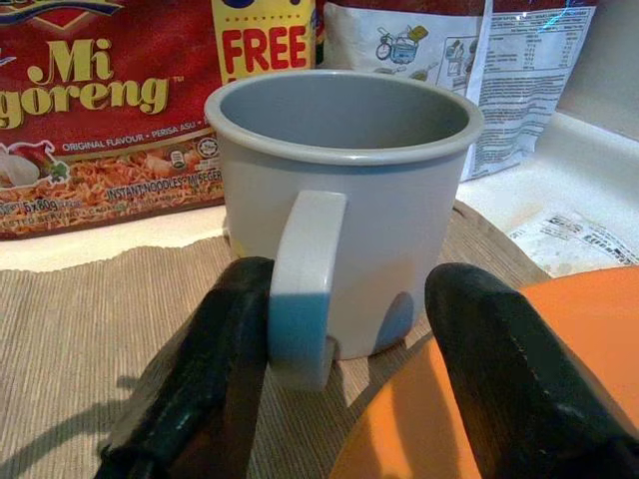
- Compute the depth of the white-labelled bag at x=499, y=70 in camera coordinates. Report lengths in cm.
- about 22.6 centimeters
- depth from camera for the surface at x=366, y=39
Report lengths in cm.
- about 19.3 centimeters
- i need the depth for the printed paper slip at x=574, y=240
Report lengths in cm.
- about 20.6 centimeters
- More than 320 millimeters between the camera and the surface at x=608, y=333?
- no
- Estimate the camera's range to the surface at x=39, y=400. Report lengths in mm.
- about 126 millimeters
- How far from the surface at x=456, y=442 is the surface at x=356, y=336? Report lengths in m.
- about 0.043 meters
